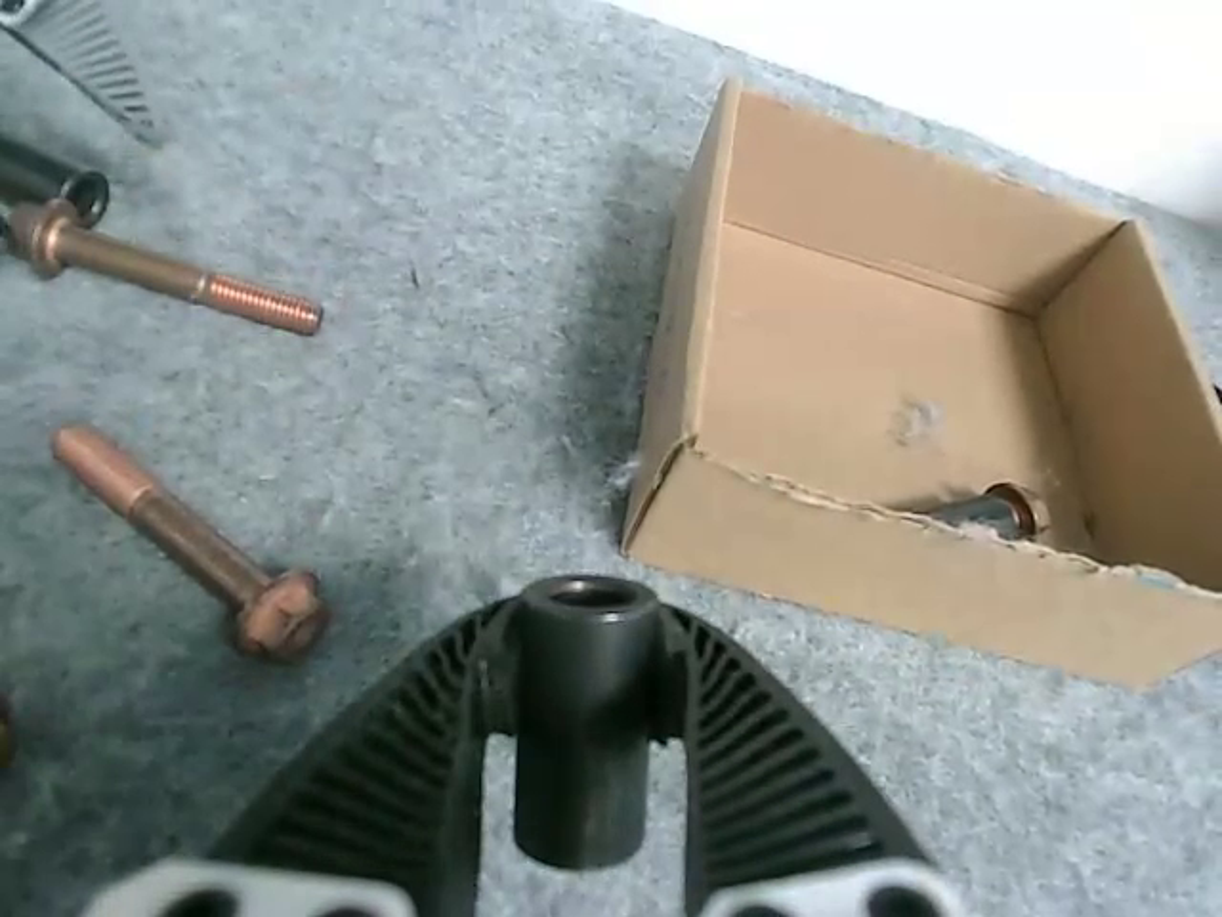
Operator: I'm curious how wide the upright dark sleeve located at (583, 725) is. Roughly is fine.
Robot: 2 centimetres
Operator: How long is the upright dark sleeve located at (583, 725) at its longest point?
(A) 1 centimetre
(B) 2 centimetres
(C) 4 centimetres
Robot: C
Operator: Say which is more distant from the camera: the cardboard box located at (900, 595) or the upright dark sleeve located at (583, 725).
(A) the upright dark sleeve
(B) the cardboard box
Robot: B
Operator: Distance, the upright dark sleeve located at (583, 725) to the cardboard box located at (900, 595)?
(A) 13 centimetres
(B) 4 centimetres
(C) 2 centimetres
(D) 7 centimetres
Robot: A
